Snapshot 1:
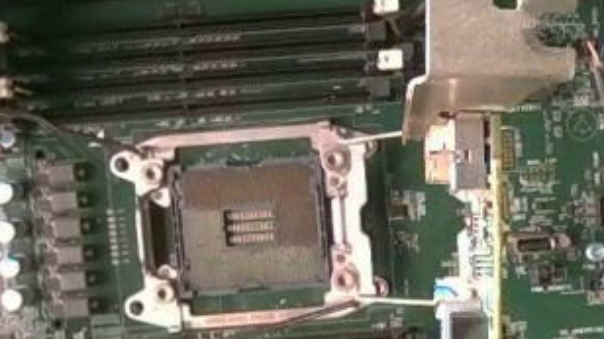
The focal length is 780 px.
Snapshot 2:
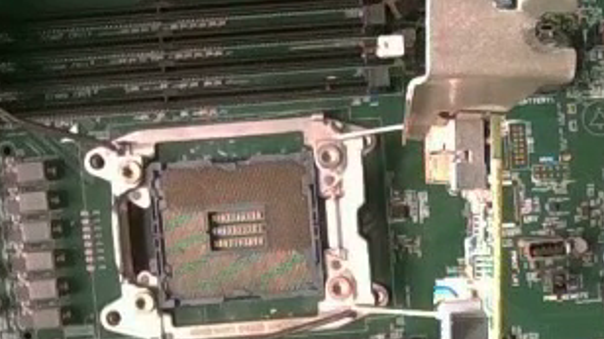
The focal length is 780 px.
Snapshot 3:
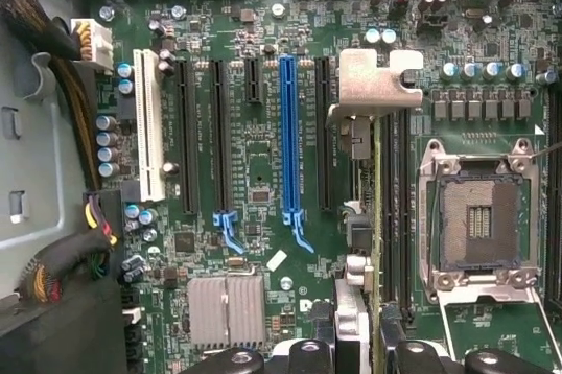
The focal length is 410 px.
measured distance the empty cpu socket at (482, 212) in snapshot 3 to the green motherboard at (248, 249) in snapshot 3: 147 millimeters
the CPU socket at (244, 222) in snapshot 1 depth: 299 millimeters
